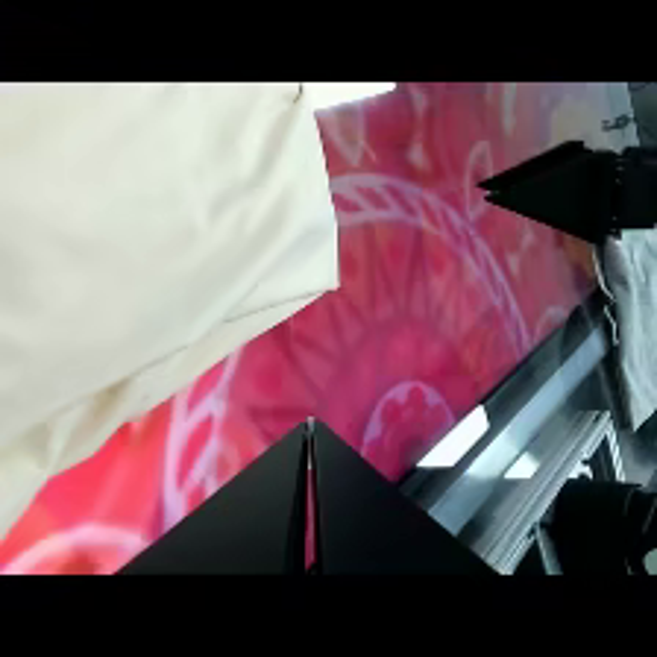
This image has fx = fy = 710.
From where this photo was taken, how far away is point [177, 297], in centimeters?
about 39 cm

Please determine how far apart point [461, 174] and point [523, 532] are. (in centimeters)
about 36 cm

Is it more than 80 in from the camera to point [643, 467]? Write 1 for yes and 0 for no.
0

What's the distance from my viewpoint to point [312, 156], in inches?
about 18 in

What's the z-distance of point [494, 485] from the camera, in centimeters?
about 68 cm

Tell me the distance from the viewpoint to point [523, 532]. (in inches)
about 27 in

